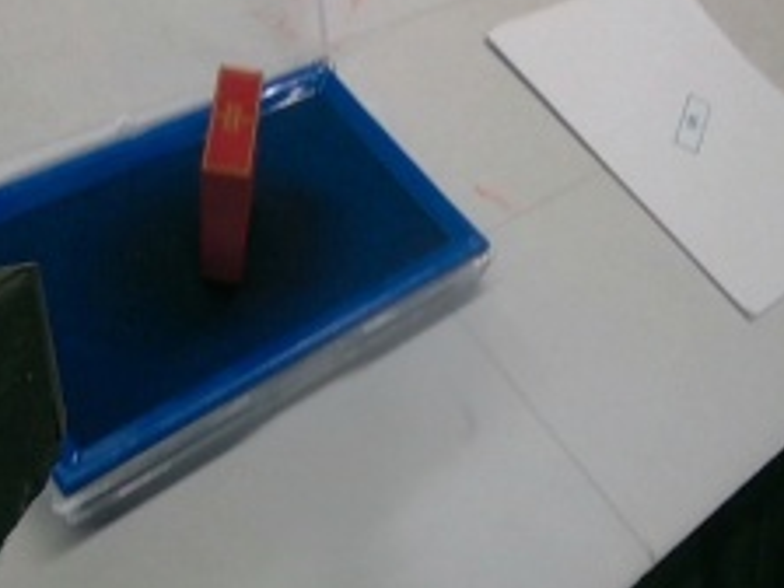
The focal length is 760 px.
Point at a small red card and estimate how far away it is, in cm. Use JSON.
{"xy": [229, 162], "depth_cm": 16.7}
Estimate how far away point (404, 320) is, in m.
0.218
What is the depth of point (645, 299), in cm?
24.6
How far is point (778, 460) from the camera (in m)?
0.233
